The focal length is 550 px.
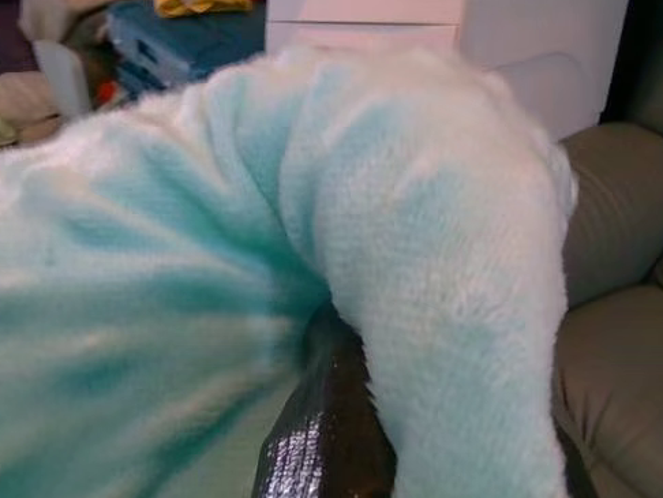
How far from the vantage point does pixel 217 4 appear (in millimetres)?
1100

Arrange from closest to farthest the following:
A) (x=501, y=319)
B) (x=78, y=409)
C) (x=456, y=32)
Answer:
(x=501, y=319)
(x=78, y=409)
(x=456, y=32)

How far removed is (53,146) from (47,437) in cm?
6.1

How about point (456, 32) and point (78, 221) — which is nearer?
point (78, 221)

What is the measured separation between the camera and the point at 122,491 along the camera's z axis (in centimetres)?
8.5

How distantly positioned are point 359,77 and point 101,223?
5.1 cm

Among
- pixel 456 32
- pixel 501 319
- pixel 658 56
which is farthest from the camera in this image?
pixel 658 56

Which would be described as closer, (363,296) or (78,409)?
(363,296)

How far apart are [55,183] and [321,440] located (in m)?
0.073

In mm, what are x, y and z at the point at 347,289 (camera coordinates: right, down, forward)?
(2, 5, 73)

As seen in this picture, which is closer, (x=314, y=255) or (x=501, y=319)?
(x=501, y=319)

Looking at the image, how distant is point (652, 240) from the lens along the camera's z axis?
2.546ft

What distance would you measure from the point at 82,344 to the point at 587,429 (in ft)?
2.032

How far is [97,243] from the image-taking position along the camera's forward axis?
0.097 meters

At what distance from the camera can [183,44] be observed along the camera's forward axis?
0.986 meters

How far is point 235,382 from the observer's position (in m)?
0.100

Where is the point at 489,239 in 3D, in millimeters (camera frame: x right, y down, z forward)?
(18, -1, 62)

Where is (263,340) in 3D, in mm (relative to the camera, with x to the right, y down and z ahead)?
(-13, 17, 104)

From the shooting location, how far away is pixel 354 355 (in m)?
0.069

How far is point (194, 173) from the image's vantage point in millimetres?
102

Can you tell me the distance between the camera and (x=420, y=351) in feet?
0.196

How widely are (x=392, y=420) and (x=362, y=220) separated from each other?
2.5 centimetres
